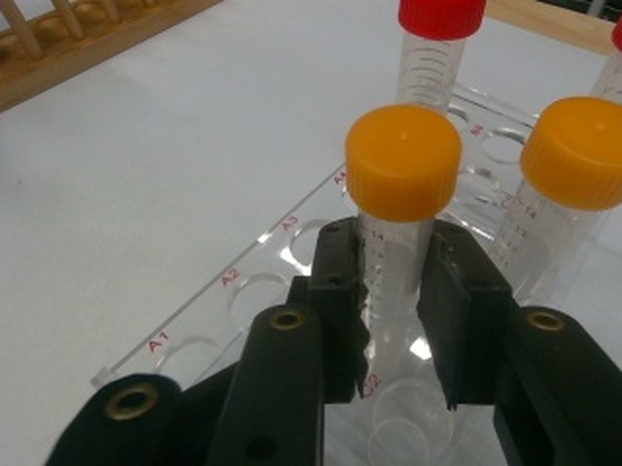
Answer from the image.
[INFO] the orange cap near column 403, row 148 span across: 1.6 centimetres.
